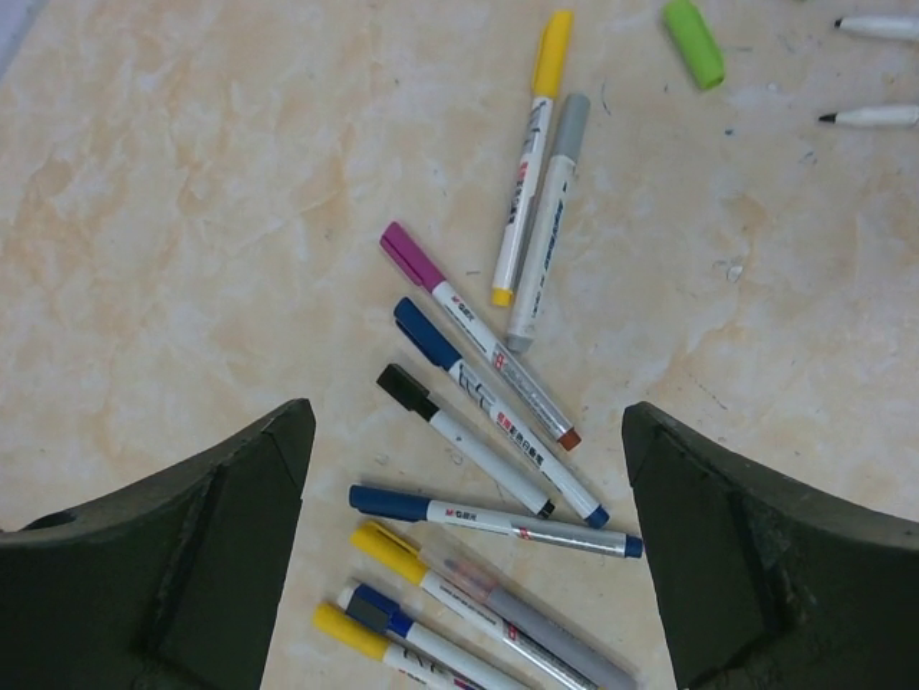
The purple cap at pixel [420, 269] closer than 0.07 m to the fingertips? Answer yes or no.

no

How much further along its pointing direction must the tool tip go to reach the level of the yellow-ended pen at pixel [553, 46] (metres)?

0.195 m

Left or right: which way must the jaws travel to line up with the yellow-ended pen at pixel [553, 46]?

right

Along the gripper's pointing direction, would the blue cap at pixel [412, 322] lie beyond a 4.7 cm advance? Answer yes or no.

yes

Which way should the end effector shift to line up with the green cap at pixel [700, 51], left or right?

right

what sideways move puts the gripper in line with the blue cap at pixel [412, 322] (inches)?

left by 1.1 in

